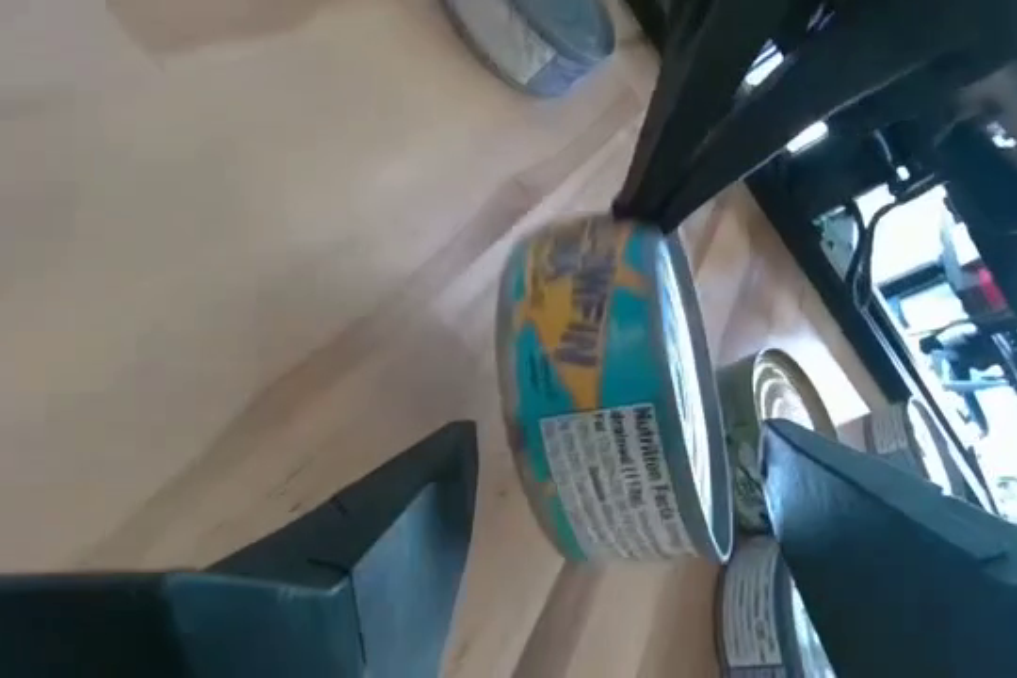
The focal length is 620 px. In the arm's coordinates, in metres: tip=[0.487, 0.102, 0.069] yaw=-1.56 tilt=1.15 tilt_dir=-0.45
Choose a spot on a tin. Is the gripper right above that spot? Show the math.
Tin: pixel (605, 417)
Where the gripper would land: (630, 445)
Gap right in the picture ≈ -0.005 m
Gap up in the picture ≈ 0.004 m
Picture right, in the arm's axes = (cos(yaw), sin(yaw)) = (cos(-1.56), sin(-1.56)) = (0.011, -1.000)
Picture up, in the arm's axes = (-sin(yaw), cos(yaw)) = (1.000, 0.011)
Move = gap right × picture right + gap up × picture up = -0.005 × (0.011, -1.000) + 0.004 × (1.000, 0.011) = (0.004, 0.005) m
Goal = tip + move = (0.487, 0.102) + (0.004, 0.005) = (0.491, 0.107) m
Distance to move = √(0.004² + 0.005²) = 0.006 m
Lined up (within 0.02 m)? 0.006 < 0.02, so yes
